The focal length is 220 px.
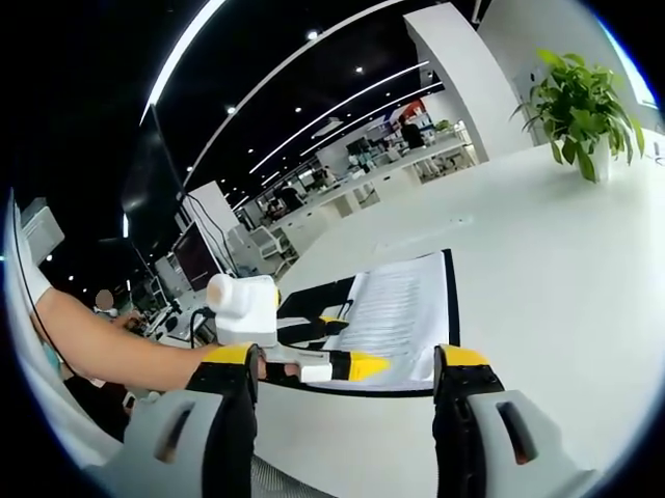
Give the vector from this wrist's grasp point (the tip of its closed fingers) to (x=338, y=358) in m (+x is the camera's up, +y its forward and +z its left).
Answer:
(-0.048, 0.085, 0.008)

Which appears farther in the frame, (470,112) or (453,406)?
(470,112)

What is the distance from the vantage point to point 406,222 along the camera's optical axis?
0.70 m

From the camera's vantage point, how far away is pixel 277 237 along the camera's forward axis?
339.0 cm

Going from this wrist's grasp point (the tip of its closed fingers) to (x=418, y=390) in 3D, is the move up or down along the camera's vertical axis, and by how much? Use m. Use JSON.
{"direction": "down", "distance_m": 0.099}

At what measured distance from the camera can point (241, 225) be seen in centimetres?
374.7

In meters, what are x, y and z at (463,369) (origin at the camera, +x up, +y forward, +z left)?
(-0.070, 0.103, -0.073)

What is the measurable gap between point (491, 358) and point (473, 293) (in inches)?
4.92

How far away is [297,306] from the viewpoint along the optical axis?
1.892 ft

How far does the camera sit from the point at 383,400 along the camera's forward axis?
220 millimetres

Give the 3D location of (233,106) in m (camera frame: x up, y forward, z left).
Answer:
(2.094, 2.306, 1.537)

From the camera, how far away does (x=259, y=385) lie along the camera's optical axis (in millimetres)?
348

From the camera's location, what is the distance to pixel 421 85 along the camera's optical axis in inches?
188.95

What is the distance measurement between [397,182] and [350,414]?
241.8 cm

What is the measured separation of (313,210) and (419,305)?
2637mm

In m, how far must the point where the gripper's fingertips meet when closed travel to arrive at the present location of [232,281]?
0.12

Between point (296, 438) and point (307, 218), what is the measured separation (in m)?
2.78

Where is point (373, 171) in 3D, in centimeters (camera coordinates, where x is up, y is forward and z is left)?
(127.4, 321.4, -49.4)

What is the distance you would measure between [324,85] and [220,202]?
10.819 feet

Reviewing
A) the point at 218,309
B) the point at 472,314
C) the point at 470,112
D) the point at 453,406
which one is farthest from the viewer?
the point at 470,112

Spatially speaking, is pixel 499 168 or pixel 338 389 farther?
pixel 499 168

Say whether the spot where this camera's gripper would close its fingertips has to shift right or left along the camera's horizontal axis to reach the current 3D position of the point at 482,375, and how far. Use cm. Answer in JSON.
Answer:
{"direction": "right", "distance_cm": 7.9}

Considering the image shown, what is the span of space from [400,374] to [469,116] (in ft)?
9.43

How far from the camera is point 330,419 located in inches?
8.89

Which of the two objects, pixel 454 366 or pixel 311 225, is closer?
pixel 454 366

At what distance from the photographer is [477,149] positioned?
7.538ft

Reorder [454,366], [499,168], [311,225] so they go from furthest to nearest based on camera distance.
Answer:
1. [311,225]
2. [499,168]
3. [454,366]
